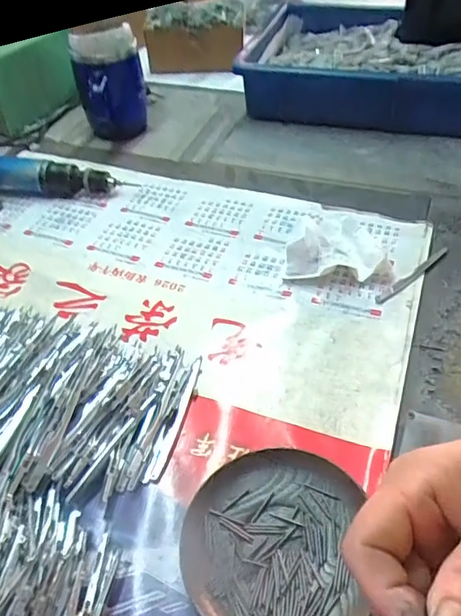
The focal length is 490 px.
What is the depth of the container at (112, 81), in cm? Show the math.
Edges: (99, 30), (121, 141)
Physical span ≈ 15.1 cm
Span in pixels = √((121 − 99)² + (141 − 30)²) = 113 px
Distance from the camera = focal length × physical span / span in pixels = 490 × 15.1 / 113 = 65.5 cm
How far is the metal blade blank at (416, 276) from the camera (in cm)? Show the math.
Edges: (376, 303), (448, 250)
Physical span ≈ 8.4 cm
Span in pixels = √((448 − 376)² + (303 − 250)²) = 89 px
Distance from the camera = focal length × physical span / span in pixels = 490 × 8.4 / 89 = 46.2 cm
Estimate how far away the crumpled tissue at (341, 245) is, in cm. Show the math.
Edges: (285, 251), (386, 254)
Physical span ≈ 10.0 cm
Span in pixels = √((386 − 285)² + (254 − 251)²) = 101 px
Distance from the camera = focal length × physical span / span in pixels = 490 × 10.0 / 101 = 48.5 cm
